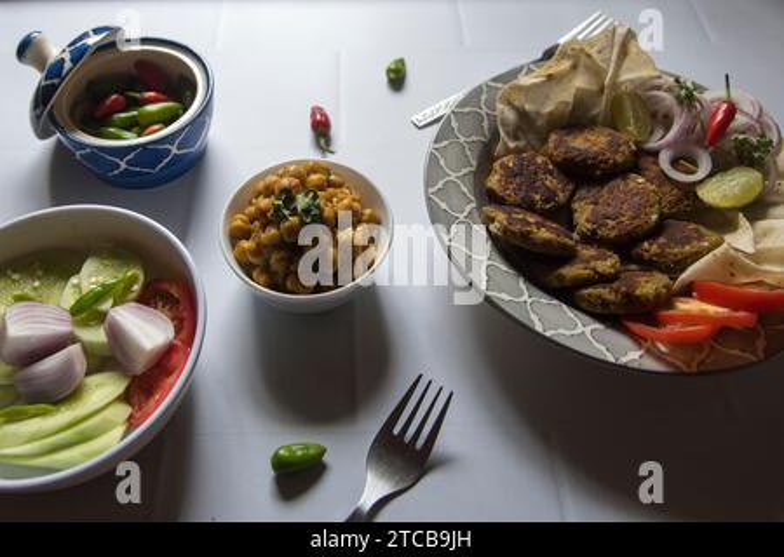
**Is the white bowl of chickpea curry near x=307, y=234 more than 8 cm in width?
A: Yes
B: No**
A

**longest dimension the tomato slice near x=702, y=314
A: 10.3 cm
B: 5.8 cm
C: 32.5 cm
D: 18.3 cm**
B

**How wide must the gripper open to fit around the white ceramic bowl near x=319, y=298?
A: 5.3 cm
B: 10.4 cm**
B

